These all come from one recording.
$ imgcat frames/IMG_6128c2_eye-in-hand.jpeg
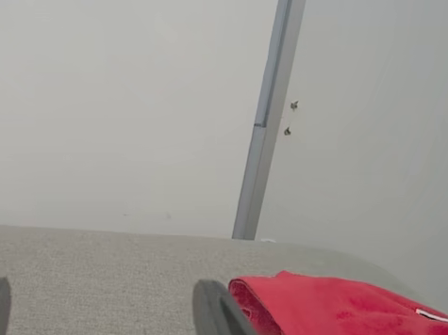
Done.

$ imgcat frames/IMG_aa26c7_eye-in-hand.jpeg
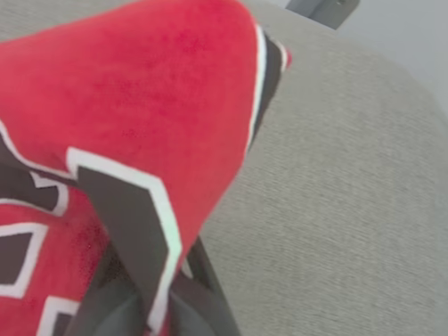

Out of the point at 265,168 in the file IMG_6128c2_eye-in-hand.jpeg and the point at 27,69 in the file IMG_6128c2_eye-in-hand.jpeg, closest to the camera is the point at 27,69 in the file IMG_6128c2_eye-in-hand.jpeg.
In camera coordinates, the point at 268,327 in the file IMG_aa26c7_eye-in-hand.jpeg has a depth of 0.25 metres.
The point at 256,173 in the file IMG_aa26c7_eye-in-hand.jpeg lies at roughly 0.28 metres from the camera.
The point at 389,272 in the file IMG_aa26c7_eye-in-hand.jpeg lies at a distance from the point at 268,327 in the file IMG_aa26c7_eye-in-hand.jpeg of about 0.10 metres.
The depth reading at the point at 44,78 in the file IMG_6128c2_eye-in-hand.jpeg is 0.59 metres.
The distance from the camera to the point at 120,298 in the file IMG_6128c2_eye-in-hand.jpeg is 0.36 metres.
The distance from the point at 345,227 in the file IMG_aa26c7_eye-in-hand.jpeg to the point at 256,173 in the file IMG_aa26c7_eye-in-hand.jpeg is 0.07 metres.
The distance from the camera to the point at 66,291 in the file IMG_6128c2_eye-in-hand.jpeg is 0.35 metres.
